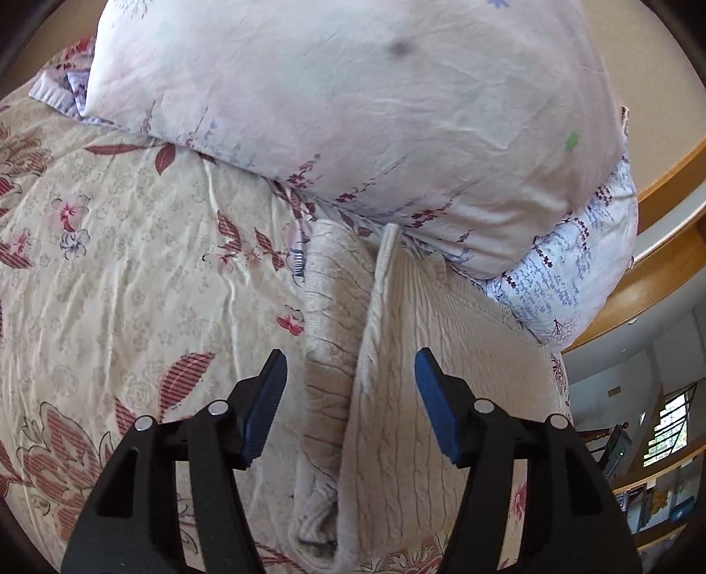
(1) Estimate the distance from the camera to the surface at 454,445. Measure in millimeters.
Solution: 67 mm
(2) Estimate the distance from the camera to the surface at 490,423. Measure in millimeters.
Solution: 67 mm
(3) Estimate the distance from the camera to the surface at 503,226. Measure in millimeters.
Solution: 233 mm
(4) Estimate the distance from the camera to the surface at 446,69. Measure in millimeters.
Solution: 105 mm
